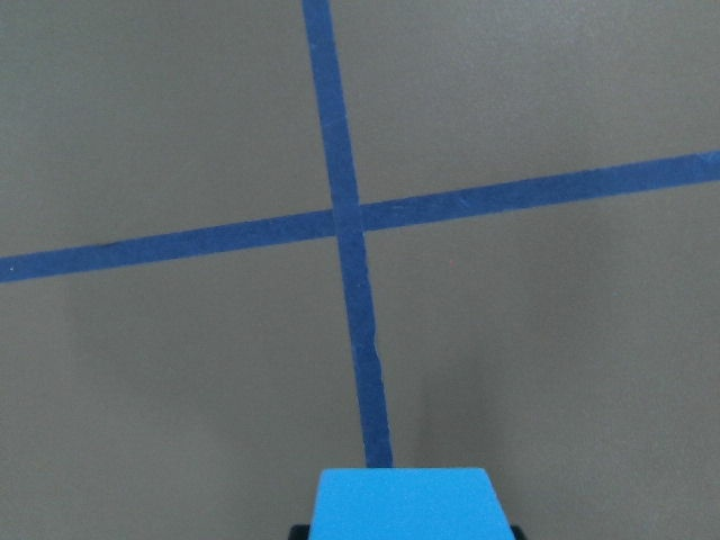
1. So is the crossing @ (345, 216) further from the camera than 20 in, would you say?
no
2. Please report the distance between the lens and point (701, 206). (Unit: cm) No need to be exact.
17
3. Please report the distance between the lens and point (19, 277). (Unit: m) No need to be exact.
0.21
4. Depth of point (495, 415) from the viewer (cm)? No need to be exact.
18
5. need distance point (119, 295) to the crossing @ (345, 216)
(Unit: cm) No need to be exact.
9
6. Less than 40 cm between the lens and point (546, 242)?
yes
